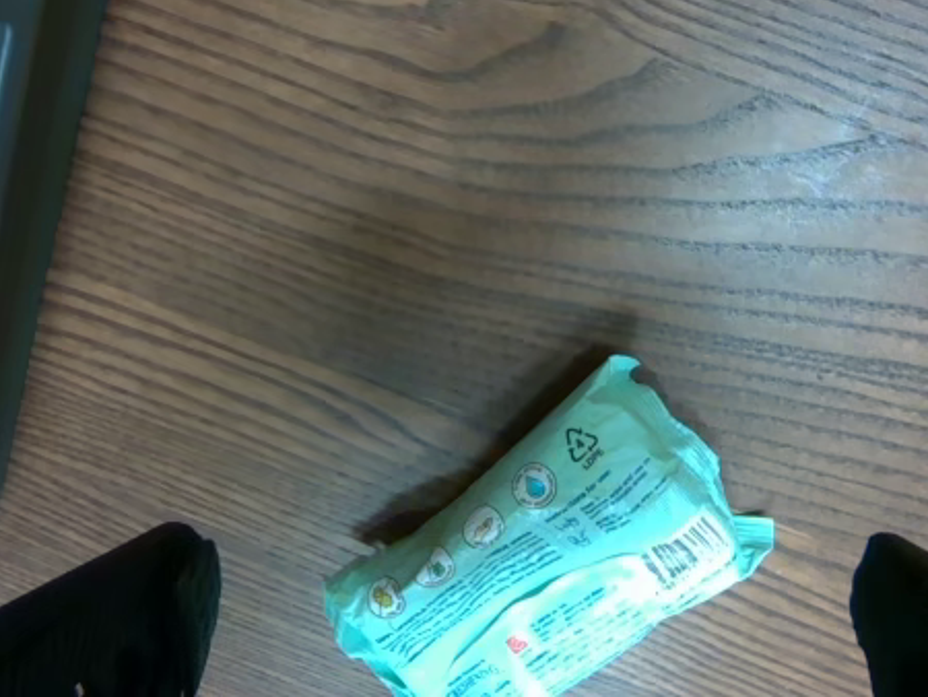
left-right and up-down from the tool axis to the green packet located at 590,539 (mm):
right: 19 / down: 68
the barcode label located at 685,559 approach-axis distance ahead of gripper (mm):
76
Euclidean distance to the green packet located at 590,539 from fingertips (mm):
103
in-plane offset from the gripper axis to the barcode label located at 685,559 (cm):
right: 4.7 / down: 7.6
